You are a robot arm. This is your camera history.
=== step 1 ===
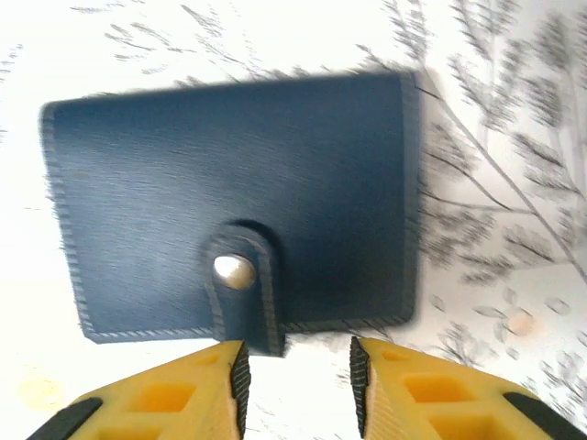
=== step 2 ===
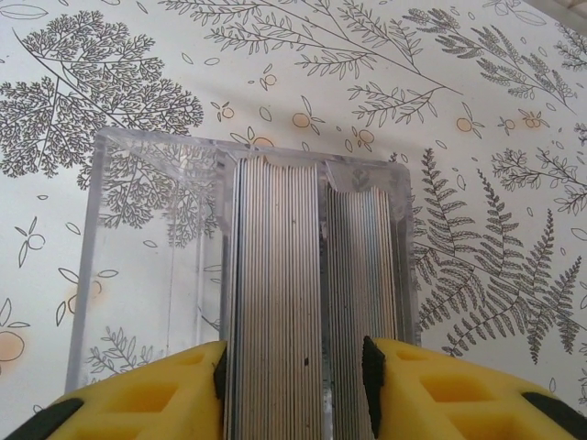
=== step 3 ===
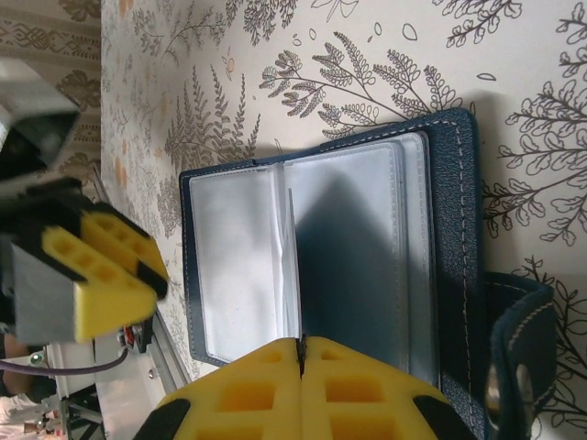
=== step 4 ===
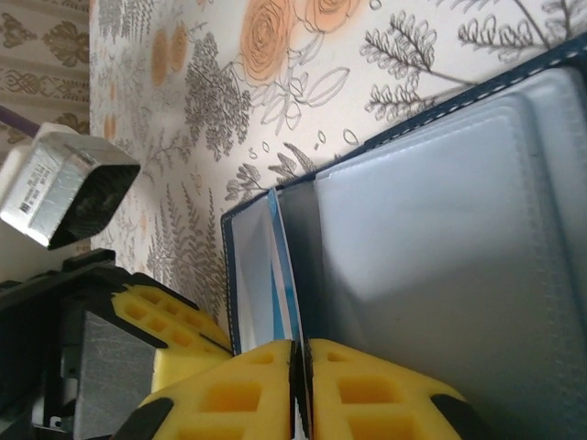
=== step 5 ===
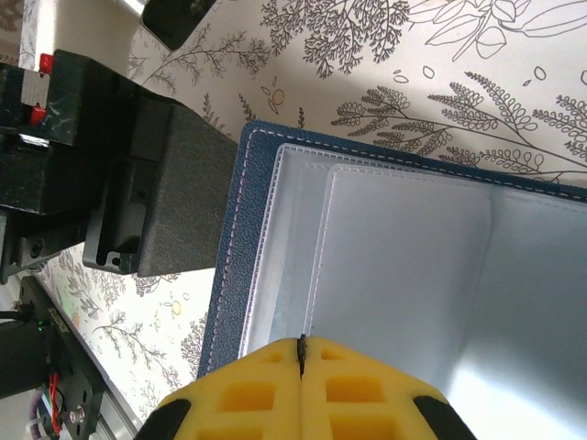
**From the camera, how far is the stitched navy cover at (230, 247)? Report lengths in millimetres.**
115

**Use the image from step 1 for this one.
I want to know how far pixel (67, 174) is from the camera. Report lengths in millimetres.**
105

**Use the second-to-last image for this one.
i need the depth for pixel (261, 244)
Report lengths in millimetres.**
143

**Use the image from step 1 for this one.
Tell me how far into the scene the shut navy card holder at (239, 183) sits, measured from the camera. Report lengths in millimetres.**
100

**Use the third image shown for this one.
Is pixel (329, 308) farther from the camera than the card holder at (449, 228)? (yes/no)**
yes

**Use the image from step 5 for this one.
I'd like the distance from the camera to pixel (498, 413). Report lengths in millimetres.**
109

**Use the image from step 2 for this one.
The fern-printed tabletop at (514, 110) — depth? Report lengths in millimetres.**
198

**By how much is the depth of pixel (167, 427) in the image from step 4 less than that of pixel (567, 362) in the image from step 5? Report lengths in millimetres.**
42

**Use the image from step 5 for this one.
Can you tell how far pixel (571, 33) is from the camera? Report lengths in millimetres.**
103

